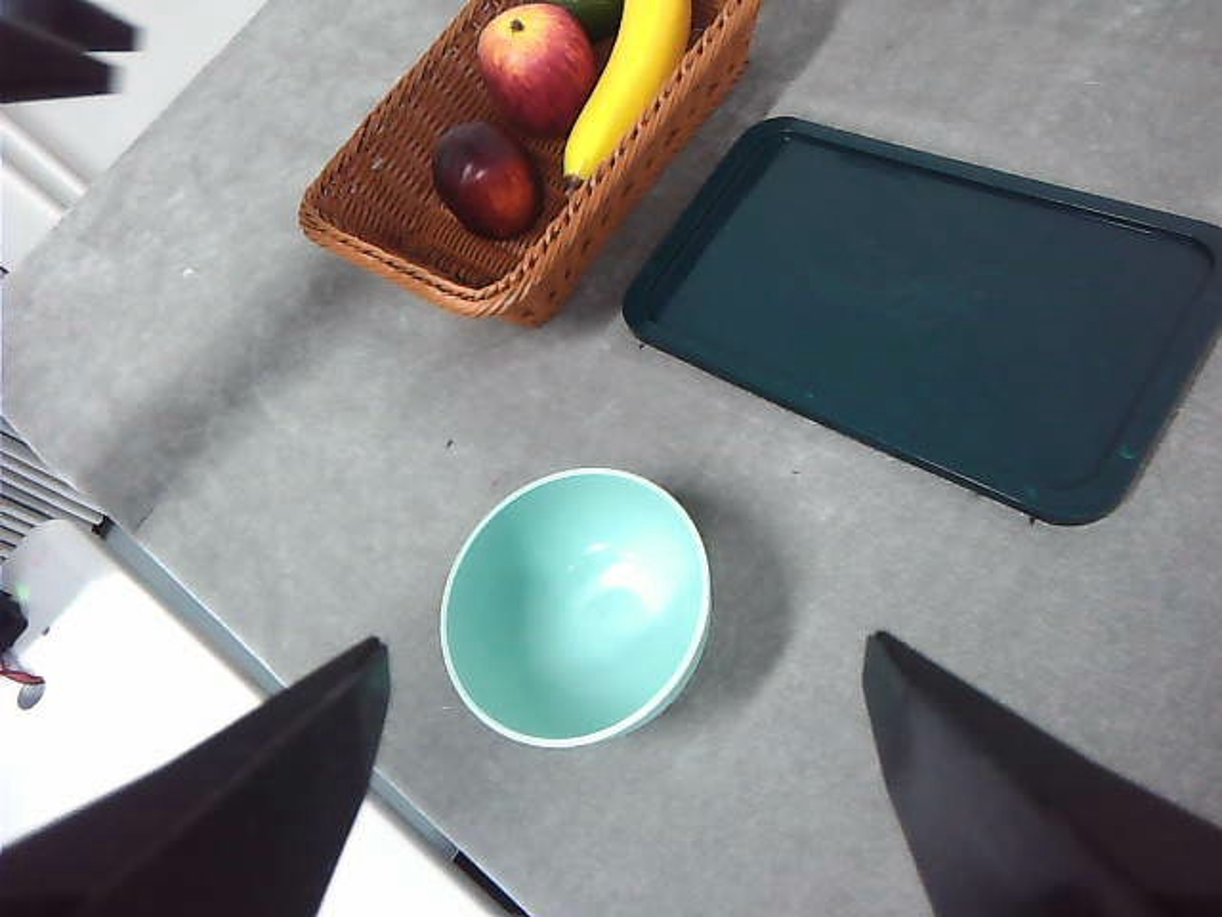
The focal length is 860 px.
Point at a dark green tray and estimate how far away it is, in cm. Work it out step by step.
Position in the image: (1003, 329)
Edge pixels: (703, 187), (1179, 395)
Apparent size = √((1179 - 703)² + (395 - 187)²) = 519 px
Actual size ≈ 26.4 cm
Depth = focal length × actual size / apparent size = 860 × 26.4 / 519 = 43.7 cm
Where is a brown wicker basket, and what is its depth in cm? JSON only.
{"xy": [371, 209], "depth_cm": 54.8}
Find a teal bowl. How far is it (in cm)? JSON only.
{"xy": [575, 606], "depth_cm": 41.2}
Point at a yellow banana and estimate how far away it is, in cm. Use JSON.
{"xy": [659, 56], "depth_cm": 49.6}
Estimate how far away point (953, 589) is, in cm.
36.2
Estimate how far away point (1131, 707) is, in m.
0.323
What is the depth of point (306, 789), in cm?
9.7
